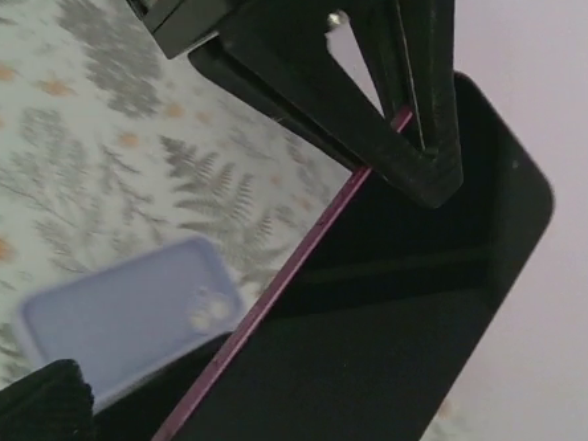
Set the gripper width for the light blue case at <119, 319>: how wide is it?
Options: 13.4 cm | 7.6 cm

7.6 cm

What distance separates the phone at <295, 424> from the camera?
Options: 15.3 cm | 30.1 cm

15.3 cm

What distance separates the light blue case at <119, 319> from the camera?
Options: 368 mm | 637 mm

368 mm

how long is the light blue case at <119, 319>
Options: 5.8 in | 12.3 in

5.8 in

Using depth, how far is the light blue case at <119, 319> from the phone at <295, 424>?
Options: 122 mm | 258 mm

258 mm

